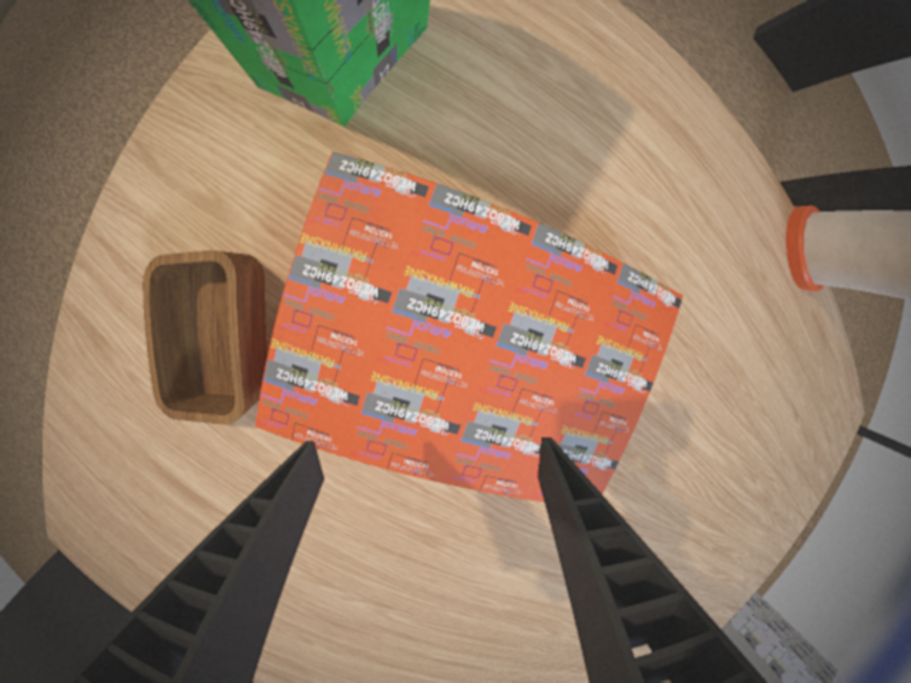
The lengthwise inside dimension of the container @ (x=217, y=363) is 0.083 m.
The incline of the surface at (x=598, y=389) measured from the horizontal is 0°.
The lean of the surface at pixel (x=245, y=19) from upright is 0°.
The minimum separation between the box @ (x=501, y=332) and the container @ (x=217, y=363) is 0.011 m.
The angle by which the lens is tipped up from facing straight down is 13°.
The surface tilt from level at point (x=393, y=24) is 90°.
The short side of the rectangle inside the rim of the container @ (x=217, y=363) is 0.055 m.
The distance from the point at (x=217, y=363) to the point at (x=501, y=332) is 0.175 m.
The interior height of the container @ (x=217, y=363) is 0.034 m.
